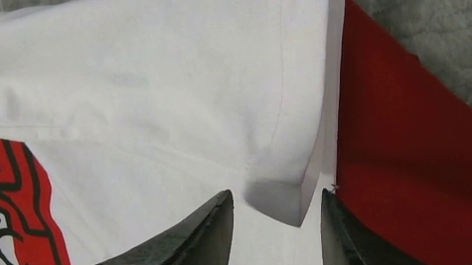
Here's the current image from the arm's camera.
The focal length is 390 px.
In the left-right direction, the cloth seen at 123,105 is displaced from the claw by 8.3 centimetres left.
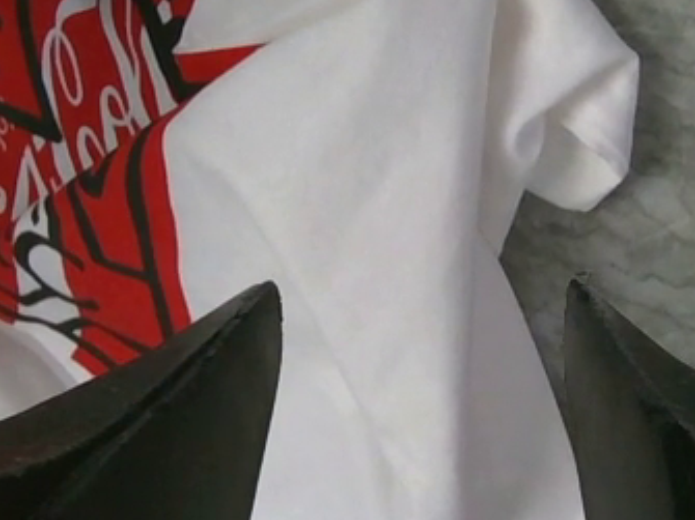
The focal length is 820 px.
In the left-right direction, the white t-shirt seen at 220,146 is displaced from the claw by 5.8 centimetres left.
